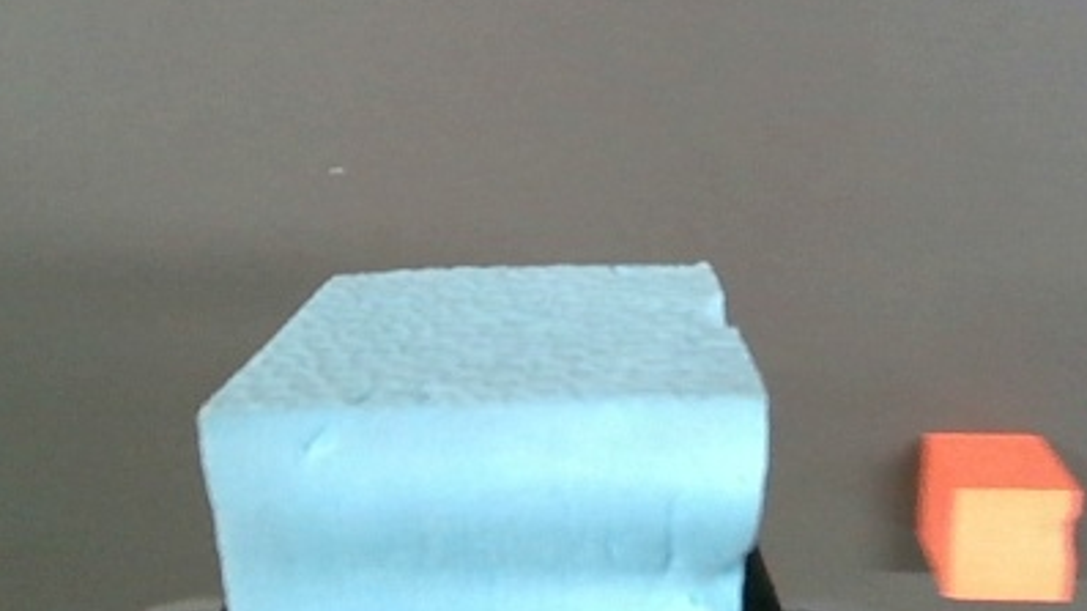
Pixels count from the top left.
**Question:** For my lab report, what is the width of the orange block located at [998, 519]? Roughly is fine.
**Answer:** 3 in.

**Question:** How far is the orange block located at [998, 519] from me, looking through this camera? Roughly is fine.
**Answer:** 21 in.

